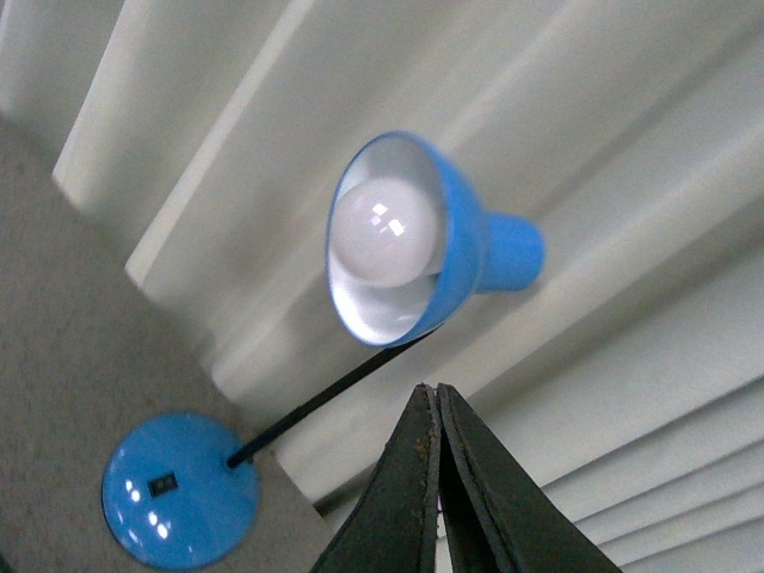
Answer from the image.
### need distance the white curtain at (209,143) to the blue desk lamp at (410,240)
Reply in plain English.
It's about 28.0 centimetres.

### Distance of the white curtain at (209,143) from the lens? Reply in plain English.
Looks like 43.0 centimetres.

